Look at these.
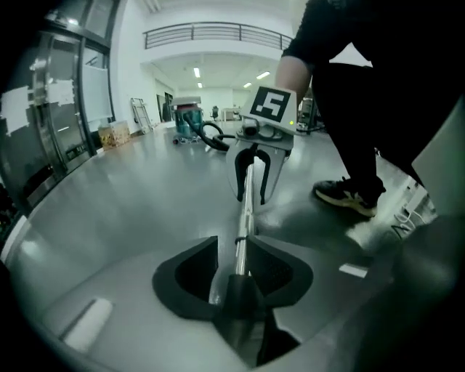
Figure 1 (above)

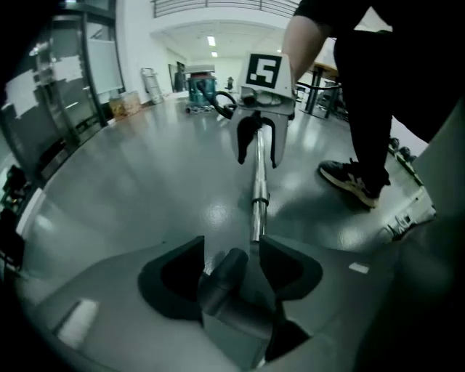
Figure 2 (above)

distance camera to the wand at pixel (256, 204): 26.2 centimeters
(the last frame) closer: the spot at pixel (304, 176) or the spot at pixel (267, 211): the spot at pixel (267, 211)
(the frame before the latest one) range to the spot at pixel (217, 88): 591.0 centimeters
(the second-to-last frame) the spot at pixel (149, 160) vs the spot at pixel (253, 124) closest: the spot at pixel (253, 124)
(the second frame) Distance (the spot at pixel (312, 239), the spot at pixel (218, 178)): 30.7 centimeters
